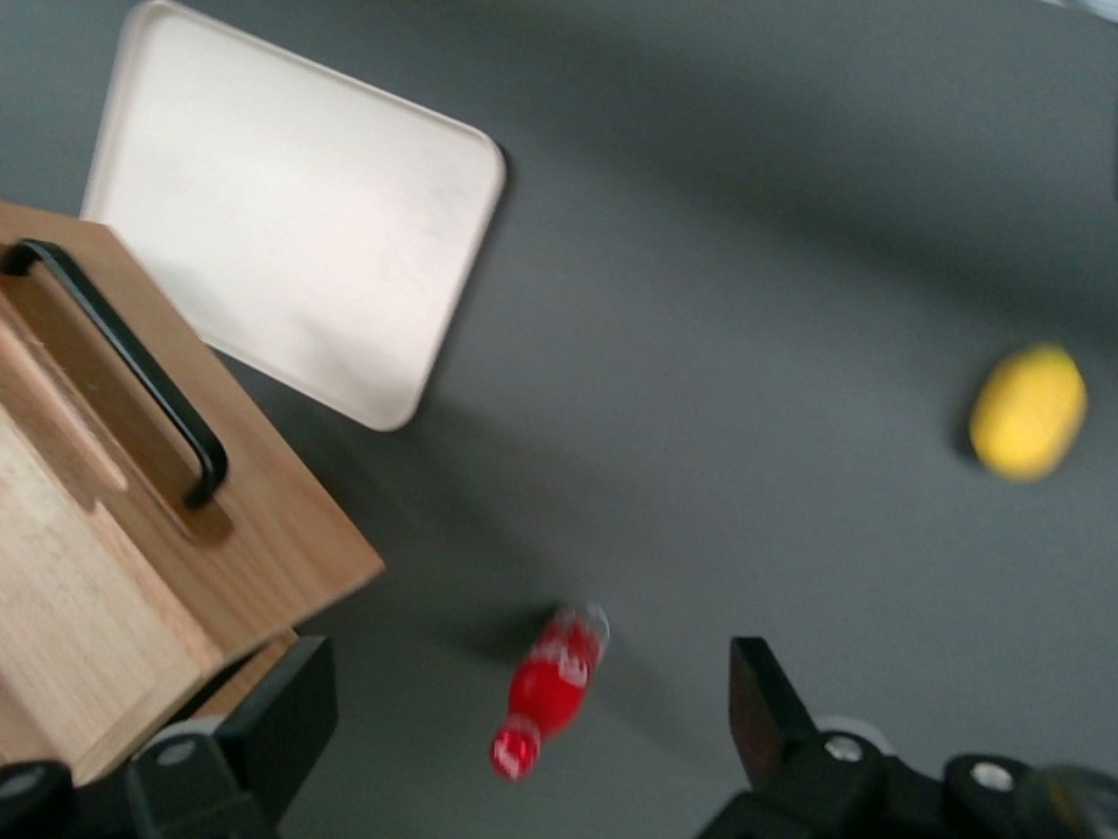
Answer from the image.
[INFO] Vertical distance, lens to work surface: 548 mm.
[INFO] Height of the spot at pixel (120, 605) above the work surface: 250 mm.
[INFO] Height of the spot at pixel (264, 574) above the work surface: 263 mm.
